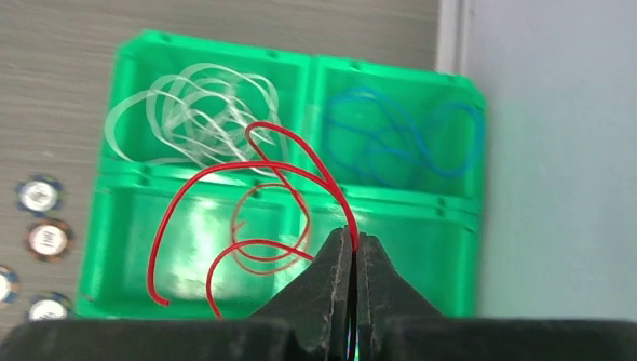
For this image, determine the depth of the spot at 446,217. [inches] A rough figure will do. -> The camera is 16 inches from the spot at 446,217.
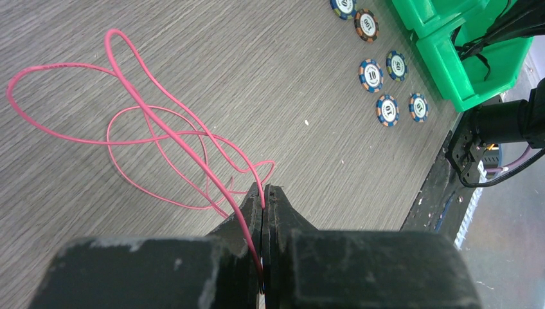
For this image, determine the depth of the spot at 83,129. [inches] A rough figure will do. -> The camera is 7 inches from the spot at 83,129.
